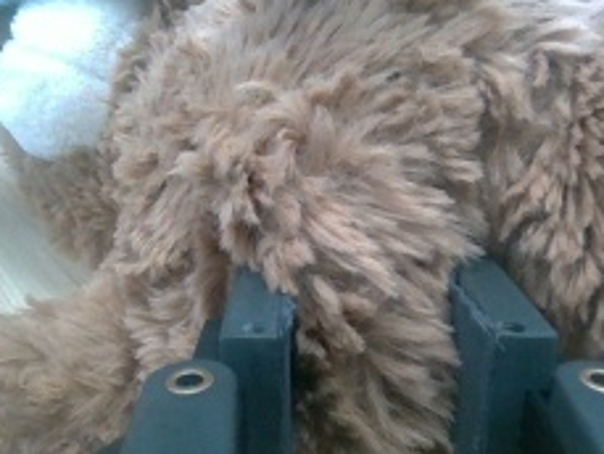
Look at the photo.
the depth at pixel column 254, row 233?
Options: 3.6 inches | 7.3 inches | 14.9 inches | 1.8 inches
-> 3.6 inches
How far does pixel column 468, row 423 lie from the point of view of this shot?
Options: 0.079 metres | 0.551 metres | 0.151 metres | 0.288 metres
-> 0.079 metres
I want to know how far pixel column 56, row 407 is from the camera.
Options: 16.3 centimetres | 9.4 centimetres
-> 9.4 centimetres
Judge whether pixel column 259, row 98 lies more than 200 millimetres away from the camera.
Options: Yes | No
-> No
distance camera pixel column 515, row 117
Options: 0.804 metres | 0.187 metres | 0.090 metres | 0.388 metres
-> 0.090 metres
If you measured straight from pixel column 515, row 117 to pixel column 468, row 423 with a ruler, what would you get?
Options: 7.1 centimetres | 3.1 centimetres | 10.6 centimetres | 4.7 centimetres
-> 4.7 centimetres
